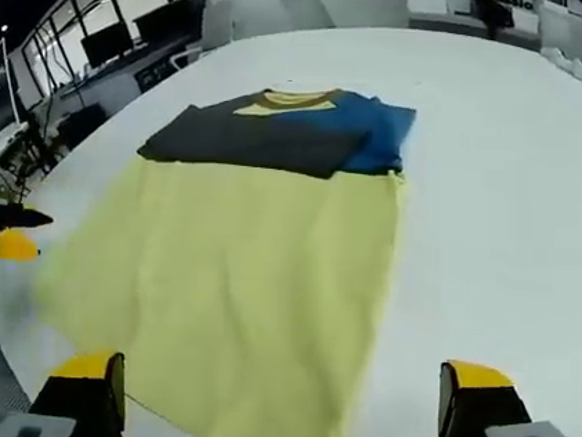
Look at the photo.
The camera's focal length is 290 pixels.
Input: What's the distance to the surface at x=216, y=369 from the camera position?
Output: 15.6 cm
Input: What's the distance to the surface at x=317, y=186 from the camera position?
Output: 26.0 cm
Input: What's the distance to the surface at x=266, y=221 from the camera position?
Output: 24.0 cm
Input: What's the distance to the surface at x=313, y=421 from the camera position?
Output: 12.7 cm
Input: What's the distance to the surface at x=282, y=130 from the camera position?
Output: 34.4 cm
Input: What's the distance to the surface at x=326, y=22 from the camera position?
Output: 172.8 cm
